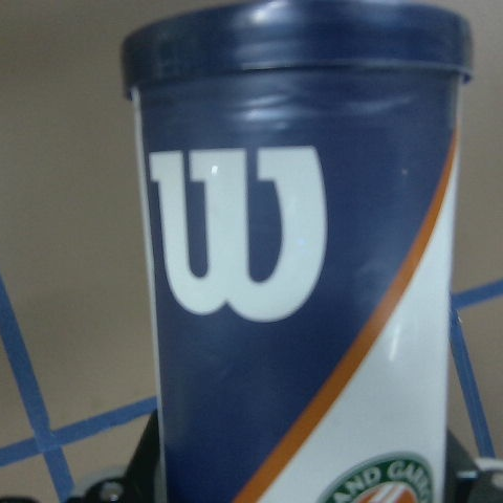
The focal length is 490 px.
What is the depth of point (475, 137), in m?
0.30
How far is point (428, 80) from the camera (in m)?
0.09
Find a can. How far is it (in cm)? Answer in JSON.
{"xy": [297, 128], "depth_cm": 8.2}
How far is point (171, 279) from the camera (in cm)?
9.7
